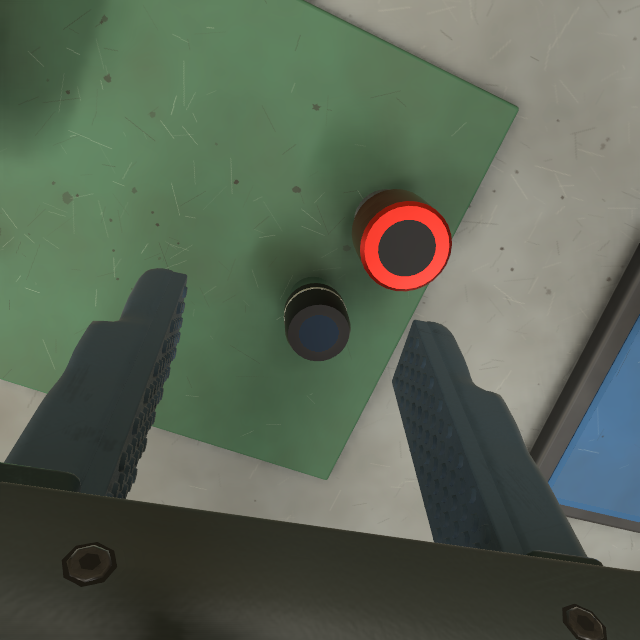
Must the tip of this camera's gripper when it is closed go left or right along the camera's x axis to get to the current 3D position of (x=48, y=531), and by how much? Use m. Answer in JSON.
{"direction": "left", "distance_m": 0.020}

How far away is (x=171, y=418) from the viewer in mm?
406

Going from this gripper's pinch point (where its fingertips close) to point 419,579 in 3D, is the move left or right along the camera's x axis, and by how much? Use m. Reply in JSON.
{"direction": "right", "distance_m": 0.017}

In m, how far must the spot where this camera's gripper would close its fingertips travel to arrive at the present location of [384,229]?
0.161

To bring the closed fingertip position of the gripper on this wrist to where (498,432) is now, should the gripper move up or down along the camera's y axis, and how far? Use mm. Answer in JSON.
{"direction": "down", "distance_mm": 19}

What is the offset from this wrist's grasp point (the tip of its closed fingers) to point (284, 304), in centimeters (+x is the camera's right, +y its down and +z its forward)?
(-1.6, -1.2, 22.8)

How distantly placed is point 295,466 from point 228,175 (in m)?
0.209

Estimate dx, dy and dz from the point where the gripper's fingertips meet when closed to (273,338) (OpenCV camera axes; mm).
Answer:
(-24, 9, 237)

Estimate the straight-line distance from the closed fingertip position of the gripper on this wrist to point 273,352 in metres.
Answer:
0.242

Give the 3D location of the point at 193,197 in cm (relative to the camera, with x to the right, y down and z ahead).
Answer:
(-7.4, -7.2, 35.1)

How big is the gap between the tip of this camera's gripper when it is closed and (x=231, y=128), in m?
0.220

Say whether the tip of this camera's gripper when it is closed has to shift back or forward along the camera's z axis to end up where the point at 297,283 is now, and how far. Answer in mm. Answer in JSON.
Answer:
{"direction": "forward", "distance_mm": 219}

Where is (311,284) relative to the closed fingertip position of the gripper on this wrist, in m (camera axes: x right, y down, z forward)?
(0.001, -0.023, 0.197)

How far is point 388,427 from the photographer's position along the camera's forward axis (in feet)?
1.408

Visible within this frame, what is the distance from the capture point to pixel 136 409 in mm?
96

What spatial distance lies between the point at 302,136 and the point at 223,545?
31.0 centimetres

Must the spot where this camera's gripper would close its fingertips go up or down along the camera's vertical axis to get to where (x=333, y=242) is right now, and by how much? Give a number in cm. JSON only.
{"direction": "up", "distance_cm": 5.0}

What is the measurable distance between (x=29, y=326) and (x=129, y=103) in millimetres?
152

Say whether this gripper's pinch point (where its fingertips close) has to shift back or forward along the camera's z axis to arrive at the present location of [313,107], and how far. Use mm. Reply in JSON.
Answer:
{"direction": "forward", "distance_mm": 185}

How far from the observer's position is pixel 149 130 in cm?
33.5
